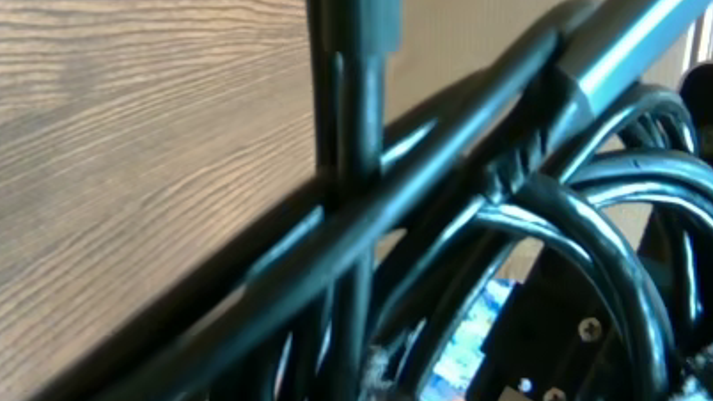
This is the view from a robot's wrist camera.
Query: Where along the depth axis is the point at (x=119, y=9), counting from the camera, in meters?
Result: around 0.419 meters
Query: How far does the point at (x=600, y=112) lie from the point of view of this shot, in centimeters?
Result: around 9.8 centimeters
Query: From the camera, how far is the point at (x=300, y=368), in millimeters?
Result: around 90 millimeters
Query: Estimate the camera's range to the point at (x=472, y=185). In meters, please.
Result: around 0.093 meters
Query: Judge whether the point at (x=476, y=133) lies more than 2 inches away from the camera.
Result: yep
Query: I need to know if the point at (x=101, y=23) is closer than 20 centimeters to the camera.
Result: nope
